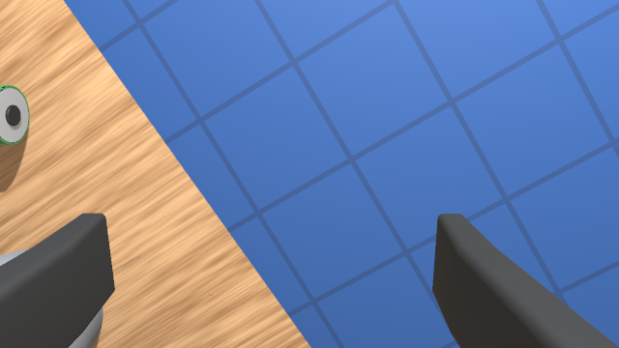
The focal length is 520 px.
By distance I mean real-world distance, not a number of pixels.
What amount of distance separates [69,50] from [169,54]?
0.046 meters

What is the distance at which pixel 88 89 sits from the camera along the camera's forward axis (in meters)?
0.235

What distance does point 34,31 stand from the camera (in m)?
0.232

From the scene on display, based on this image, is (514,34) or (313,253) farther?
(313,253)

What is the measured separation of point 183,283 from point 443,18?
16.7 cm

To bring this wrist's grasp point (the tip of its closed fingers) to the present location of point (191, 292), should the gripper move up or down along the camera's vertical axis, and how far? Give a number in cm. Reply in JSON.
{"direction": "down", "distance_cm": 3.9}

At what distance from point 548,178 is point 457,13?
0.081 meters

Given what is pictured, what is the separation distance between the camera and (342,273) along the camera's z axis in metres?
0.241

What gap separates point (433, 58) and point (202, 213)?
0.124 meters

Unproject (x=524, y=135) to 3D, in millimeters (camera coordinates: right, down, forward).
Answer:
(92, -16, 223)

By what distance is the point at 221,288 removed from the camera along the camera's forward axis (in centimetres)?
24.7

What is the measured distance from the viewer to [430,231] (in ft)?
0.768

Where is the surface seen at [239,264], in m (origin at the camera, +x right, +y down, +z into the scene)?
(-0.033, 0.042, 0.244)

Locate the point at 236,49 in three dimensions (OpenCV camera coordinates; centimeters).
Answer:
(-3.2, -5.4, 22.7)

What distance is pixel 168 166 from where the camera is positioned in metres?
0.238

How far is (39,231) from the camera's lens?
0.250 metres

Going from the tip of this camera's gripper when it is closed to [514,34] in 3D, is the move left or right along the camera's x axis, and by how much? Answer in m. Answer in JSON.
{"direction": "right", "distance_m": 0.093}

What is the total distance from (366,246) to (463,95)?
7.9cm

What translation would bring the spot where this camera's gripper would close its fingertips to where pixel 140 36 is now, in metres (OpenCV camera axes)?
(-0.066, -0.078, 0.115)

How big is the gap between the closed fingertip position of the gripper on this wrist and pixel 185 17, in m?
0.148

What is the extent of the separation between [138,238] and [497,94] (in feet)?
0.572

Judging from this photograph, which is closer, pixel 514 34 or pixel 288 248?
pixel 514 34

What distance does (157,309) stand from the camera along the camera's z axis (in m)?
0.252

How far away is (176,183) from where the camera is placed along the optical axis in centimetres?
23.9
